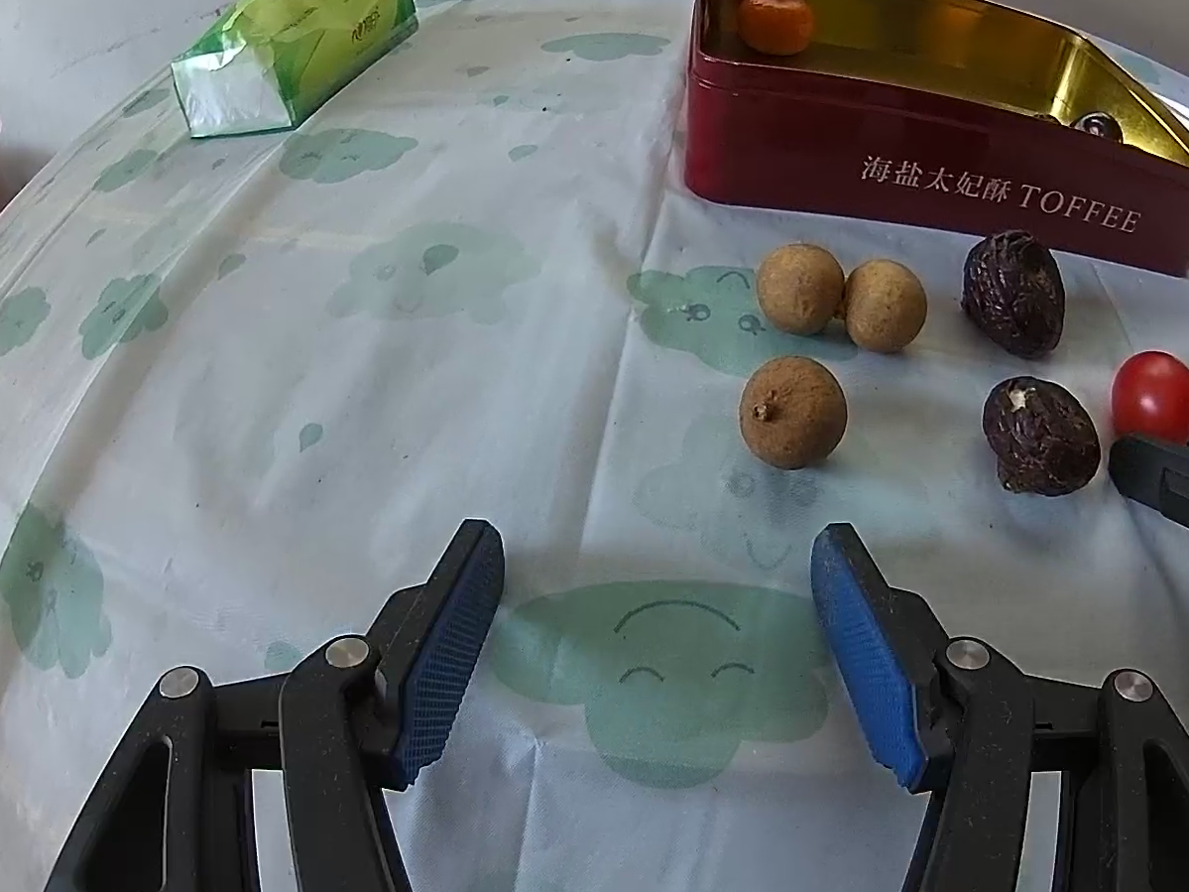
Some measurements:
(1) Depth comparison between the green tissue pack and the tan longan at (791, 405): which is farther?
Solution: the green tissue pack
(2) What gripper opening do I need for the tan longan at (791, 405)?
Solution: ~0.024 metres
